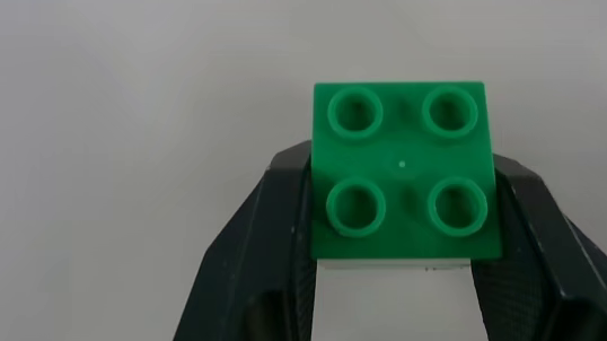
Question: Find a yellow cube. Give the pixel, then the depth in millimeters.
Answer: not in view

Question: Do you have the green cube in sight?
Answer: yes

